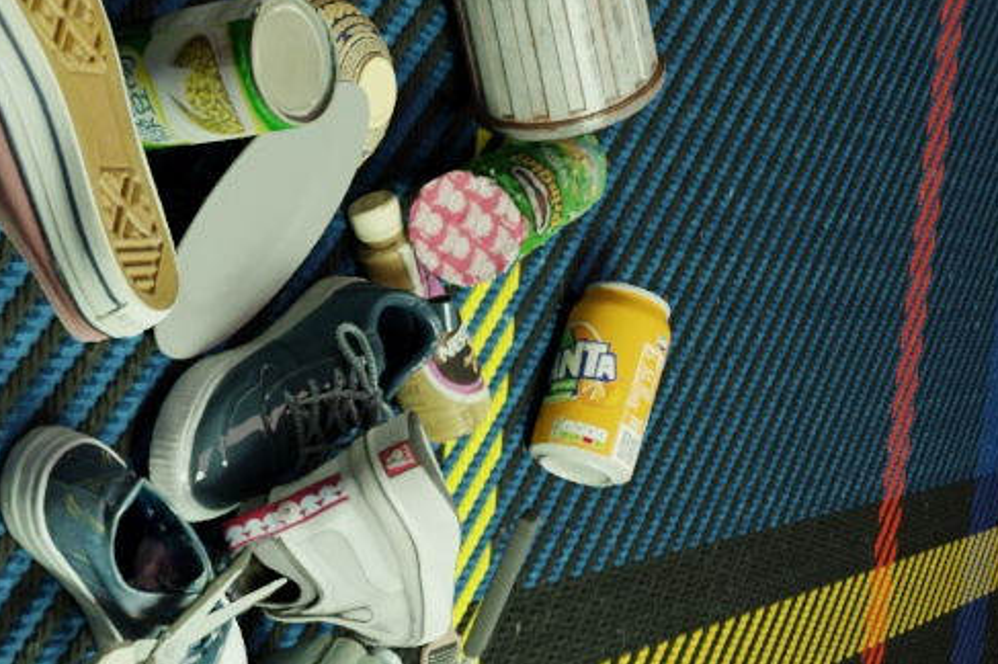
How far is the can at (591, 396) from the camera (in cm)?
142.3
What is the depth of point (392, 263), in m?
1.167
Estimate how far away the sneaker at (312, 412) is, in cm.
108.1
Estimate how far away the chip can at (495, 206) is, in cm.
123.4
